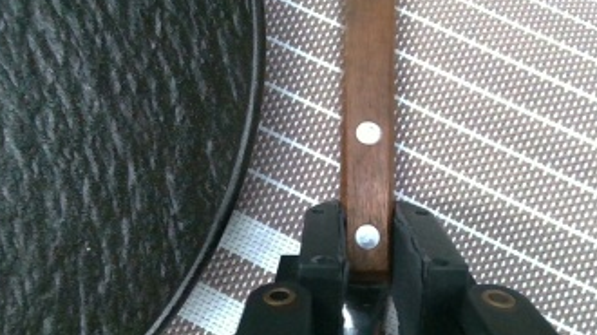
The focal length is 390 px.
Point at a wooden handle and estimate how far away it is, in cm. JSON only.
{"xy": [371, 22], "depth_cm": 8.9}
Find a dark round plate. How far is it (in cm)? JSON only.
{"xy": [105, 78], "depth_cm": 11.0}
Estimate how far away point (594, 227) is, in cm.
11.2
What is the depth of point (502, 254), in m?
0.112
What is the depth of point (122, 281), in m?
0.099
